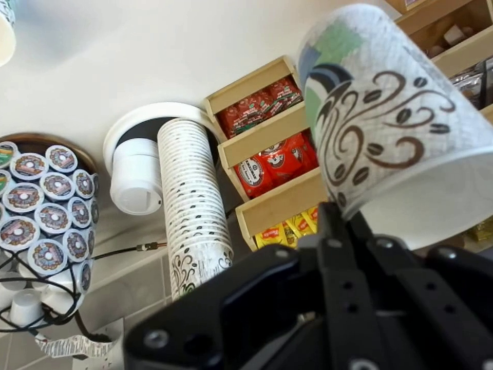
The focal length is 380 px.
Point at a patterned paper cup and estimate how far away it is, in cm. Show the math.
Location: (388, 118)
Edge pixels: (331, 199), (446, 78)
Apparent size = √((446 - 331)² + (199 - 78)²) = 167 px
Actual size ≈ 6.6 cm
Distance from the camera = focal length × actual size / apparent size = 380 × 6.6 / 167 = 15.0 cm
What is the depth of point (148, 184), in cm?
61.8
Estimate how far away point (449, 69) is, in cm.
57.1
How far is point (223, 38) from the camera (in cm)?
60.1
